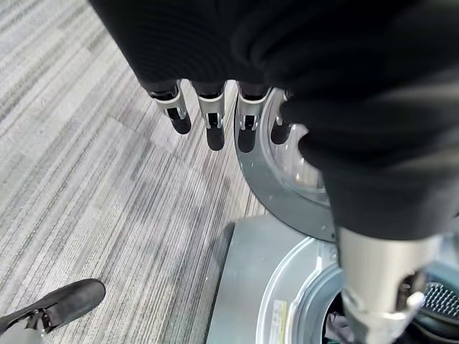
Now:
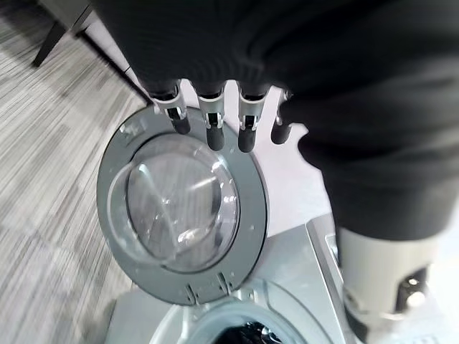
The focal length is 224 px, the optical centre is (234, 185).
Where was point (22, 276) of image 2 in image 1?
[167, 187]
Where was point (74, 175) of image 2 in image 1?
hidden
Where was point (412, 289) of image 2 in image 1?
on the gripper
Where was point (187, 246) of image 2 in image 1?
hidden
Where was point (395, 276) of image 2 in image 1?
on the gripper
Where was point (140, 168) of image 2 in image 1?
hidden
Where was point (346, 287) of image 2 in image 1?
on the gripper
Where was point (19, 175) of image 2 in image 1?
hidden
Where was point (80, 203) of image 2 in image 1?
hidden
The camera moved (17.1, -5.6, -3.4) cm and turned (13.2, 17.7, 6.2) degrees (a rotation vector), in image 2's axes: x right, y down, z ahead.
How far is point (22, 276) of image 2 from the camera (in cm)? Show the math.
Same point in image 1: (167, 187)
Lens distortion: small
Corrected for the turn = (167, 187) rotated by (-13.2, -17.7, -6.2) degrees = (80, 258)
Shift in x = 80 - 22 = 58 px
Pixels from centre = 80 - 234 = -154 px
Depth = (focal length * move right - pixels from centre * move ahead) / shift = (224 * 17.1 - (-154) * (-3.4)) / 58 = (3830.4 - 523.6) / 58 = 3306.8 / 58 = 57.0 cm
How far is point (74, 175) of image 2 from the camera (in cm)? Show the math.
Same point in image 1: hidden, so can't triangulate
Depth: about 78.5 cm
